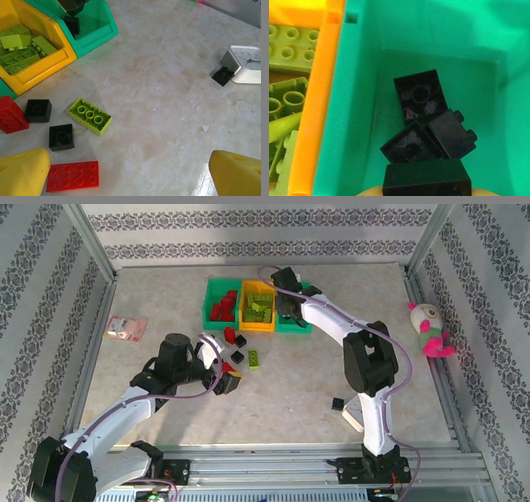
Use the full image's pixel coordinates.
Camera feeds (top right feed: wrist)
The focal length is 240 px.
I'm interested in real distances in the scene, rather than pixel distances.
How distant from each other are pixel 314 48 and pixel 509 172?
0.164 meters

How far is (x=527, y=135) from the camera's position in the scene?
0.134m

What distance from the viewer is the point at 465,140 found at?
15.2cm

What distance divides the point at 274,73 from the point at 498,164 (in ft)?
0.604

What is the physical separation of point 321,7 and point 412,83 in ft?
0.252

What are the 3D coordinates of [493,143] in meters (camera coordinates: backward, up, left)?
(-0.178, -0.035, -0.074)

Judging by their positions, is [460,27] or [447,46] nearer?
[460,27]

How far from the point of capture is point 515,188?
0.140 m

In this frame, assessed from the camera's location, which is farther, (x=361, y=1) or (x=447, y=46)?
(x=447, y=46)

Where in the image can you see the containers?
[520, 86]

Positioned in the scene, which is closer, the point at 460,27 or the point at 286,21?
the point at 460,27

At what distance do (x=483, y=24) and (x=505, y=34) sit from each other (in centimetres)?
1.9

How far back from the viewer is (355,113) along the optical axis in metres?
0.124

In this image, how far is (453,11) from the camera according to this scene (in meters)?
0.146

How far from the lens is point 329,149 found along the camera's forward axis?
107mm

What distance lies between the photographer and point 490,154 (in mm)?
178

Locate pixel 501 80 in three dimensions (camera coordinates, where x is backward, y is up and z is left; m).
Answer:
(-0.185, 0.014, -0.082)

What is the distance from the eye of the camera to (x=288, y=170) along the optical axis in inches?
5.82
